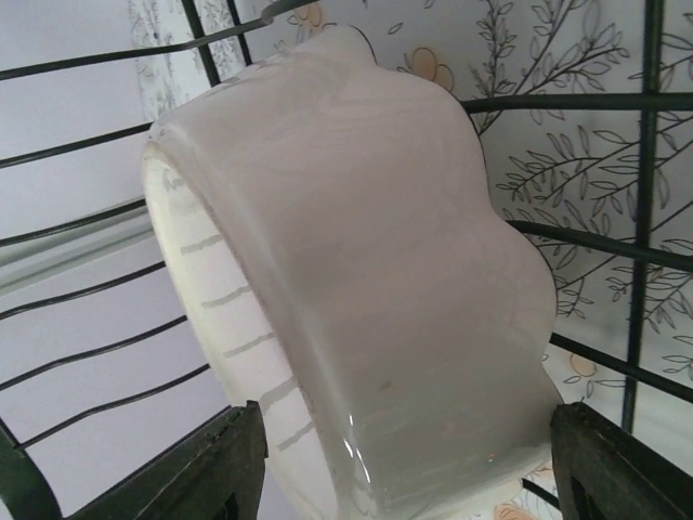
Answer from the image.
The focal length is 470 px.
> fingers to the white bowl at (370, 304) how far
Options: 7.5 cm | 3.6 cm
3.6 cm
